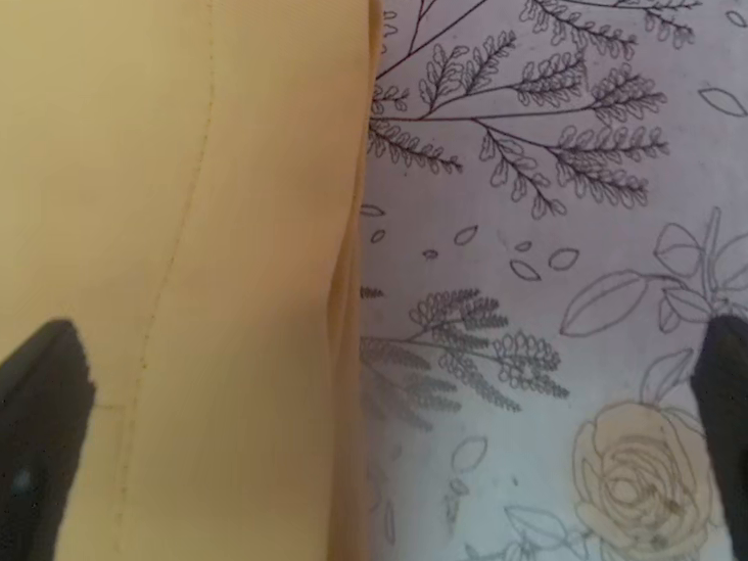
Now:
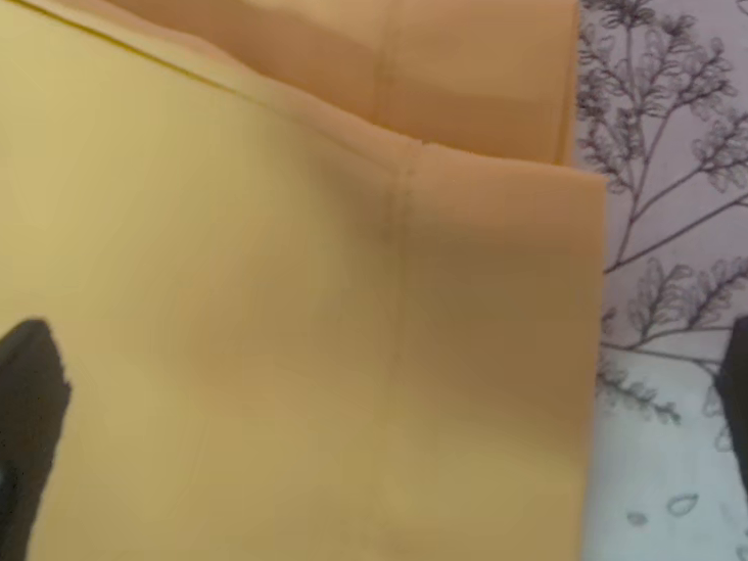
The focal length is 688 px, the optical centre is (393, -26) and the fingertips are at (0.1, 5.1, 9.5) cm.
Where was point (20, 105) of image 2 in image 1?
out of view
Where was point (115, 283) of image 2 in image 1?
out of view
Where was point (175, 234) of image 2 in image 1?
[33, 77]
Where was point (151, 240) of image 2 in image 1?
[13, 87]
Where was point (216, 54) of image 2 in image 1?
out of view
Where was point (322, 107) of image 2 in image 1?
out of view
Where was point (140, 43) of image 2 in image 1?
out of view
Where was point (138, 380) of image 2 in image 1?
out of view
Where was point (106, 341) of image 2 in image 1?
out of view
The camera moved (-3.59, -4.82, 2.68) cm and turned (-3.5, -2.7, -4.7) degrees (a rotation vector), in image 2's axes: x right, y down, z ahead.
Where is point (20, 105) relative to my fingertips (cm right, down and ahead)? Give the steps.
Same point in image 1: out of view, so can't triangulate
Depth: about 16.7 cm
Right of the camera: about -9.0 cm
Down from the camera: about 3.0 cm
Offset = (right, down, depth) - fingertips = (-9.0, 3.0, 16.7) - (0.1, 5.1, 9.5) = (-9.1, -2.1, 7.2) cm
Between the fingers? no
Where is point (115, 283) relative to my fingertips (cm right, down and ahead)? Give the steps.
Same point in image 1: out of view, so can't triangulate
Depth: about 15.7 cm
Right of the camera: about -6.3 cm
Down from the camera: about 6.6 cm
Offset = (right, down, depth) - fingertips = (-6.3, 6.6, 15.7) - (0.1, 5.1, 9.5) = (-6.4, 1.5, 6.2) cm
Between the fingers? no
